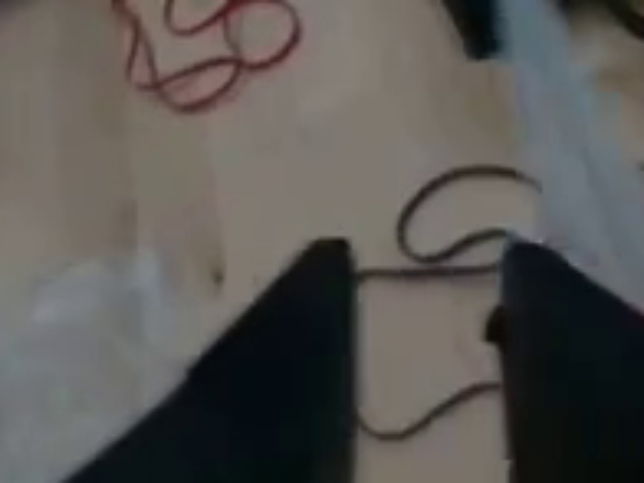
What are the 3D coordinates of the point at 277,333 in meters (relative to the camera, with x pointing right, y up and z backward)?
(-0.003, -0.007, -0.083)

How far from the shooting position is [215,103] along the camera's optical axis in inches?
18.79

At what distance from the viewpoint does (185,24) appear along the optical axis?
0.511 m

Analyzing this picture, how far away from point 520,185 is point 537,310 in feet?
0.979

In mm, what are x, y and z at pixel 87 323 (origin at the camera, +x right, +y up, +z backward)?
(-100, -34, -462)

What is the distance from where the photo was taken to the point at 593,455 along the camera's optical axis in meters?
0.076

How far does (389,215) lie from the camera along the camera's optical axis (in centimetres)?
40.6

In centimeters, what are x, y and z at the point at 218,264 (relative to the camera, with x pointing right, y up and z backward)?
(-4.2, -0.8, -43.8)

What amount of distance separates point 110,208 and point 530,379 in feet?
1.350

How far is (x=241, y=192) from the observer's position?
0.448 metres

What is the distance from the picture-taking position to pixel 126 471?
2.54 inches

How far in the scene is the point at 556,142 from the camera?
0.527 feet

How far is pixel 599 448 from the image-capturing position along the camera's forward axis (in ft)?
0.245

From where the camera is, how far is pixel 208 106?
0.479 meters
